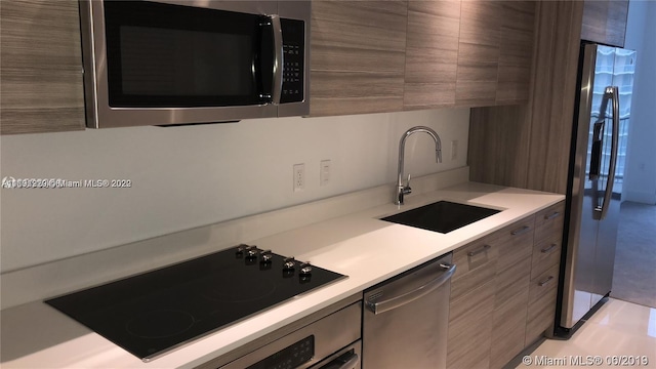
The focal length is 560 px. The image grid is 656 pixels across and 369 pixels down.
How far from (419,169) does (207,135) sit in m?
1.42

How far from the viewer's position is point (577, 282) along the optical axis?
127 inches

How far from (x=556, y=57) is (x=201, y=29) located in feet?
7.22

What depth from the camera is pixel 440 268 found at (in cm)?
204

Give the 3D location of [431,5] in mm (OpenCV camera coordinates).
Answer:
(411, -713, 2219)

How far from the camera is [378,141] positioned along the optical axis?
2699mm

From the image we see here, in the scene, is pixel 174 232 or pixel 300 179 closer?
pixel 174 232

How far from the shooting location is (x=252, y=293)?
1.60 meters

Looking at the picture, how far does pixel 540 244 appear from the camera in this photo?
2.87 metres

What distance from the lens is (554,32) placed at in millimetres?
2926

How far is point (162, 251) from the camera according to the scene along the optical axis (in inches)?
71.2

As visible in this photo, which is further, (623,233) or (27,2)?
(623,233)

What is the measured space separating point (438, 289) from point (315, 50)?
97 cm

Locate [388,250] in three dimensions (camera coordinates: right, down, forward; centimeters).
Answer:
(22, 24, 201)

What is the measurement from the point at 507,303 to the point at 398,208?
693 mm

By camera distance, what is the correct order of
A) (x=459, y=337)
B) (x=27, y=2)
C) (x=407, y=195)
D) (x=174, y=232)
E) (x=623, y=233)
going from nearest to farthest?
(x=27, y=2), (x=174, y=232), (x=459, y=337), (x=407, y=195), (x=623, y=233)

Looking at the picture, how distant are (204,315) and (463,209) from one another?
5.57 feet

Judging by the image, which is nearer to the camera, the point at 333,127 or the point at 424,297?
the point at 424,297

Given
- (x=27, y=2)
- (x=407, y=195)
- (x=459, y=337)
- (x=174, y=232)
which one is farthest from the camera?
(x=407, y=195)

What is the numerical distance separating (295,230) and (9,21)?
1.36 m

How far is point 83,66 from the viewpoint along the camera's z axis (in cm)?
119

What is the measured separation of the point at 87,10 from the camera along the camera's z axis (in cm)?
116

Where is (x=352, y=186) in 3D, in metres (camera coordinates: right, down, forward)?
(0.11, 0.01, 2.58)
